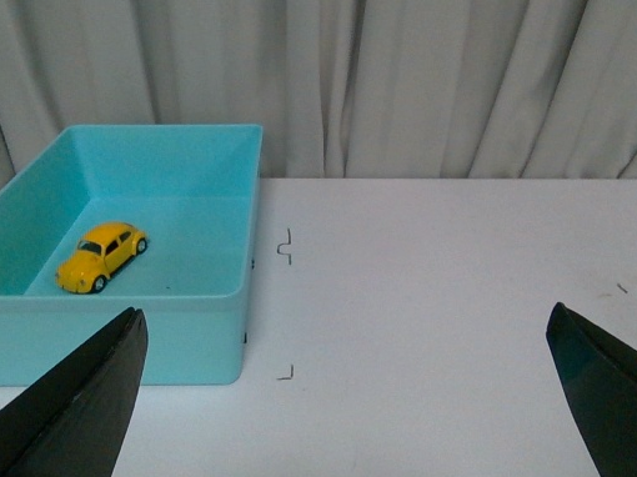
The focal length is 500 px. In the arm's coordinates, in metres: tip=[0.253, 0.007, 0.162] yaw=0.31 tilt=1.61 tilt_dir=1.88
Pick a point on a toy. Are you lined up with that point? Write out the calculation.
Toy: at (104, 250)
Spot straight below the gripper: below the picture
Gap right in the picture: about -0.186 m
Gap up in the picture: about 0.330 m
Picture right, in the arm's axes = (cos(yaw), sin(yaw)) = (cos(0.31), sin(0.31)) = (0.952, 0.305)
Picture up, in the arm's axes = (-sin(yaw), cos(yaw)) = (-0.305, 0.952)
Move = gap right * picture right + gap up * picture up = -0.186 * (0.952, 0.305) + 0.330 * (-0.305, 0.952) = (-0.278, 0.257) m
New position = tip + move = (0.253, 0.007) + (-0.278, 0.257) = (-0.025, 0.264) m
Length of the move = sqrt((-0.278)^2 + 0.257^2) = 0.379 m
Lined up (within 0.02 m)? 0.379 >= 0.02, so no
